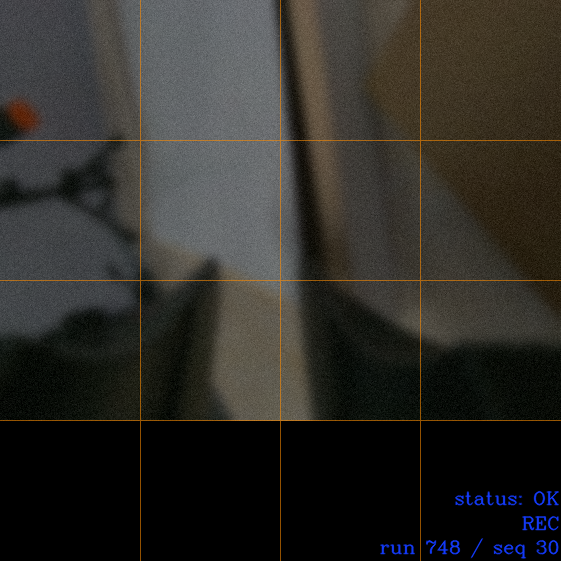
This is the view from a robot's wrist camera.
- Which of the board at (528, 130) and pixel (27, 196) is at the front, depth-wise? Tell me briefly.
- That would be the board at (528, 130).
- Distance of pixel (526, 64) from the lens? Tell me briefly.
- 95 mm from the camera.
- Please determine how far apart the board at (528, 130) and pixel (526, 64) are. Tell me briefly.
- About 16 mm, straight-line.
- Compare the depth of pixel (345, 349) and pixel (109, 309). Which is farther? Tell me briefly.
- Pixel (109, 309) is more distant.
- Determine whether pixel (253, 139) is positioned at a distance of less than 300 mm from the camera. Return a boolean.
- True
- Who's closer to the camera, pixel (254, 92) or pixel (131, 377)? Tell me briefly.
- Pixel (131, 377) is closest.
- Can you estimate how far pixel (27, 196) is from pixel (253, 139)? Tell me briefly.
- 473 mm or so.
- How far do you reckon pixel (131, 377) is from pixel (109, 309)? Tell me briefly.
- 906 mm
